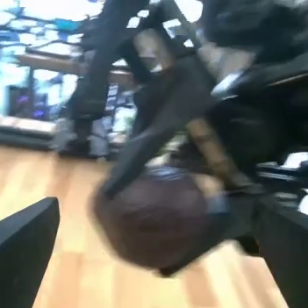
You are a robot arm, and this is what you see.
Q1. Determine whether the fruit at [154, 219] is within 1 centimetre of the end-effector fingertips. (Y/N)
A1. N

